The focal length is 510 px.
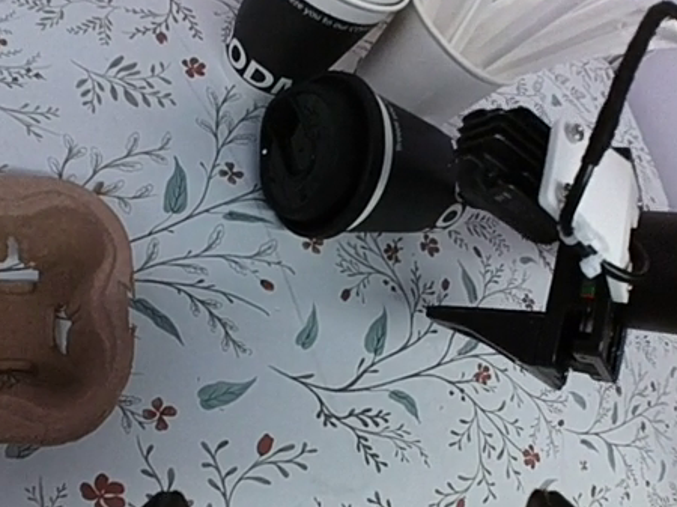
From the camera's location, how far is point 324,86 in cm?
25.2

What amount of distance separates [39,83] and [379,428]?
0.272 meters

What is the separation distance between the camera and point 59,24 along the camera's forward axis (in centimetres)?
26.2

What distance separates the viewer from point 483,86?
283 millimetres

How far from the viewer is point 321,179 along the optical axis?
0.838ft

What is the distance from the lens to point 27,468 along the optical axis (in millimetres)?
177

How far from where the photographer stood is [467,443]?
30.2cm

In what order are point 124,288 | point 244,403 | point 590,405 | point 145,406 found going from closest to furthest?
point 124,288 < point 145,406 < point 244,403 < point 590,405

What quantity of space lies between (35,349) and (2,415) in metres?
0.052

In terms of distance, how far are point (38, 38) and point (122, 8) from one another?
2.48 inches

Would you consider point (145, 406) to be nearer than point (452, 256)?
Yes

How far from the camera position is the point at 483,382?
32.9 cm

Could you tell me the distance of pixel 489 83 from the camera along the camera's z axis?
27.6 centimetres

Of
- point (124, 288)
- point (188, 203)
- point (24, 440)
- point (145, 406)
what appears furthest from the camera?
point (188, 203)

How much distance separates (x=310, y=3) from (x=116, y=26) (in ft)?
0.441

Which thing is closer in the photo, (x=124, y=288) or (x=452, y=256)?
(x=124, y=288)

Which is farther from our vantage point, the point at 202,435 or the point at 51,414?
the point at 202,435

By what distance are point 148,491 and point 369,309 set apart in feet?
0.532

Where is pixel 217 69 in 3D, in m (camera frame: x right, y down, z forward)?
(-0.079, -0.119, 0.312)

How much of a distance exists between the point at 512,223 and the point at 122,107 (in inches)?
8.56

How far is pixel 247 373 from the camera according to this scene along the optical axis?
0.816 ft

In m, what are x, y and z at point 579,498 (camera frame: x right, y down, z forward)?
(0.187, 0.191, 0.338)

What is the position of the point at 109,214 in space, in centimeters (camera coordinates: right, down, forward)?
(-9.3, -1.6, 19.3)
